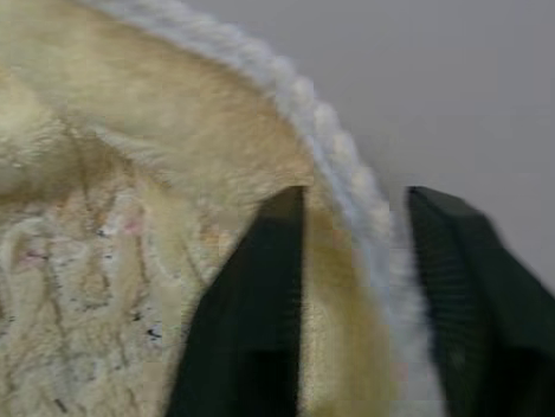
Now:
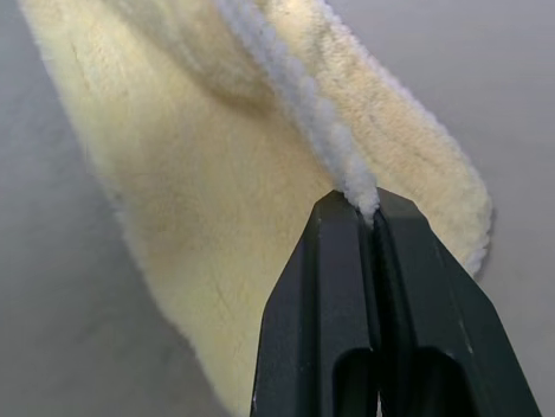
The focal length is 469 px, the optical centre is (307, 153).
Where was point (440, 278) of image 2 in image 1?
on the gripper
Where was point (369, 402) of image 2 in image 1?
on the gripper
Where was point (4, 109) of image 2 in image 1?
out of view
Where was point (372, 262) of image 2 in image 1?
on the gripper
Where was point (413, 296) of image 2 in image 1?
on the gripper
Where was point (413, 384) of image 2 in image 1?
on the gripper
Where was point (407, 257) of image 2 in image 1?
on the gripper
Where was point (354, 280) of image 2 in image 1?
on the gripper
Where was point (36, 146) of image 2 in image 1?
out of view
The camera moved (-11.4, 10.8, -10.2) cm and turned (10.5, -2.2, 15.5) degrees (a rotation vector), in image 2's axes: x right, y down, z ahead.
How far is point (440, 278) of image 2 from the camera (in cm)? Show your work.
Match in image 1: it moves with the camera, so can't triangulate
Estimated depth ~ 6.7 cm
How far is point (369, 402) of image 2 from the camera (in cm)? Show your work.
Match in image 1: it moves with the camera, so can't triangulate
Estimated depth ~ 6.1 cm
